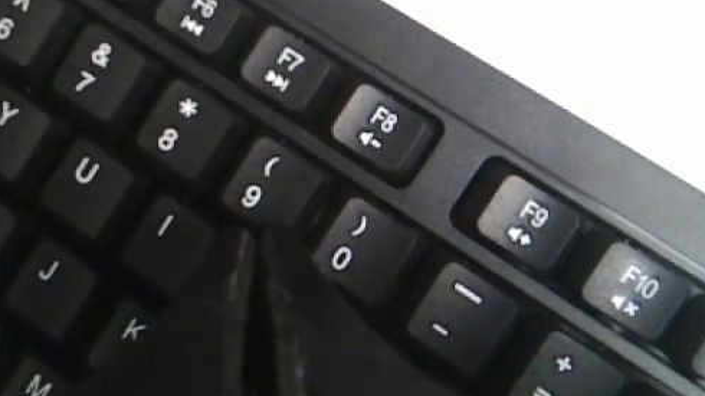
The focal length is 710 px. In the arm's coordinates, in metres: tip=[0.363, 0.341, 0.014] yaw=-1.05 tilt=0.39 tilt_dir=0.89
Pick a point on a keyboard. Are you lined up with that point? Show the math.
Keyboard: at (65, 71)
Going straight down, the gripper lands at: (261, 309)
Offset right in the picture: about -0.038 m
Offset up in the picture: about 0.042 m
Picture right, in the arm's axes = (cos(yaw), sin(yaw)) = (cos(-1.05), sin(-1.05)) = (0.498, -0.867)
Picture up, in the arm's axes = (-sin(yaw), cos(yaw)) = (0.867, 0.498)
Move = offset right * picture right + offset up * picture up = -0.038 * (0.498, -0.867) + 0.042 * (0.867, 0.498) = (0.017, 0.054) m
Goal = tip + move = (0.363, 0.341) + (0.017, 0.054) = (0.380, 0.395) m
Length of the move = sqrt(0.017^2 + 0.054^2) = 0.057 m
Lined up (within 0.02 m)? 0.057 >= 0.02, so no
